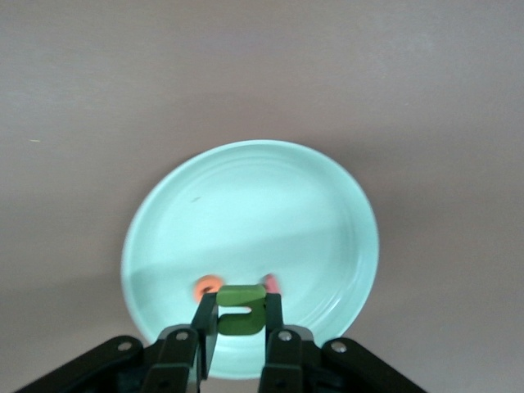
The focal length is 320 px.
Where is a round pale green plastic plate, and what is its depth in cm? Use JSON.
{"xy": [251, 209], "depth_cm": 25.4}
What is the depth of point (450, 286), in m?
0.31
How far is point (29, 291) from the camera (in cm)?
24.0
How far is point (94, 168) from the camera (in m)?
0.23
